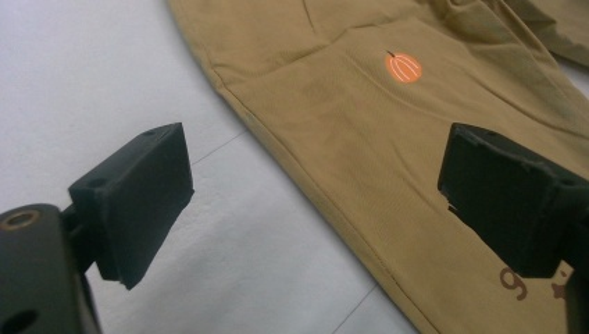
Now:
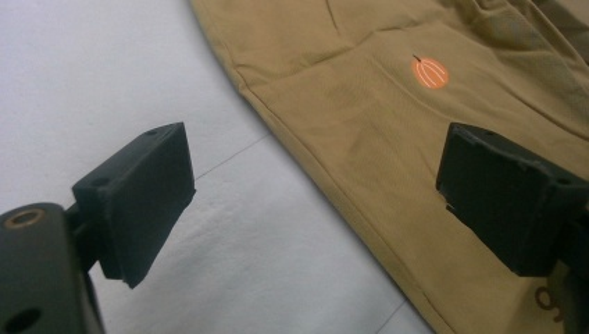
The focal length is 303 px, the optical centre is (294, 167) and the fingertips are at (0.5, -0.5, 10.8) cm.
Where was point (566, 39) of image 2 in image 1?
[531, 32]
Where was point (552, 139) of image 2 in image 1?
[520, 129]
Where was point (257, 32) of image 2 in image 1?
[235, 33]
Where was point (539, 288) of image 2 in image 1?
[503, 270]
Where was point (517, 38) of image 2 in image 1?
[487, 32]
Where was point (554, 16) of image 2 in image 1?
[521, 10]
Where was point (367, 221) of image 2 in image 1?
[340, 211]
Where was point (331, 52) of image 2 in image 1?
[306, 50]
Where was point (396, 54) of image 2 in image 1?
[370, 51]
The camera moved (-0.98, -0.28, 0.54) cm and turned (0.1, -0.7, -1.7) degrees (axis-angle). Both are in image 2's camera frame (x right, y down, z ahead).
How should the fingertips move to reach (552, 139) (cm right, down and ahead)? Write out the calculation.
In image 1: (520, 129)
Lens distortion: small
Corrected for the turn = (520, 129) rotated by (-0.1, 0.7, 1.7) degrees = (527, 136)
Disparity in x = 527 − 552 = -25 px
Pixels from centre = 527 − 294 = 233 px
Depth = (focal length × move right − pixels from centre × move ahead) ÷ disparity = (303 × (-0.98) − 233 × 0.54) ÷ (-25) = (-296.94 − 125.82) ÷ (-25) = -422.76 ÷ (-25) = 16.9 cm
Right of the camera ≈ 14.6 cm
Down from the camera ≈ -1.5 cm
Offset = (right, down, depth) − fingertips = (14.6, -1.5, 16.9) − (0.5, -0.5, 10.8) = (14.1, -1.0, 6.1) cm
Would closing now pinch that exact spot? no
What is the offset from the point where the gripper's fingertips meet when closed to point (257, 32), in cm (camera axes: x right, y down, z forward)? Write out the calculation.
In image 1: (235, 33)
Lens distortion: small, but the shift is too small to rely on once the turn is undone
Depth by eye ≈ 17.7 cm
Right of the camera = (x − centre x) × depth ÷ focal length = (257 − 294) × 17.7 ÷ 303 = -2.2 cm
Down from the camera = (y − centre y) × depth ÷ focal length = (32 − 167) × 17.7 ÷ 303 = -7.9 cm
Offset = (right, down, depth) − fingertips = (-2.2, -7.9, 17.7) − (0.5, -0.5, 10.8) = (-2.7, -7.4, 6.9) cm
Would closing now pinch that exact spot? no
